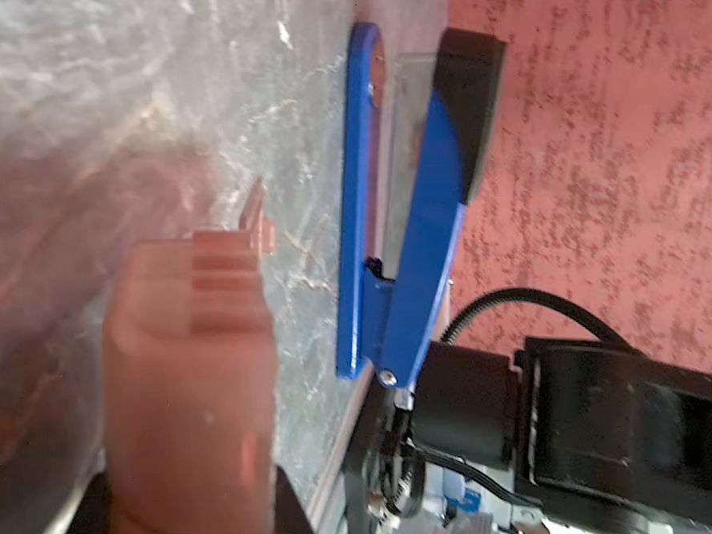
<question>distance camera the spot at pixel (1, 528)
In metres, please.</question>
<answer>0.081 metres.</answer>
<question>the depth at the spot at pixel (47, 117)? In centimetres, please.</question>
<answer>7.7 centimetres.</answer>
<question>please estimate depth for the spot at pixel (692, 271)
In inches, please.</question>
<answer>25.6 inches.</answer>
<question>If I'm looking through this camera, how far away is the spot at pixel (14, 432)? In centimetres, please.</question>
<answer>8.1 centimetres.</answer>
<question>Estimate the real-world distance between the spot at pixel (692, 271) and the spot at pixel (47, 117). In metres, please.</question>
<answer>0.673 metres.</answer>
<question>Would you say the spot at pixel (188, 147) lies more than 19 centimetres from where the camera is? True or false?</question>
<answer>False.</answer>
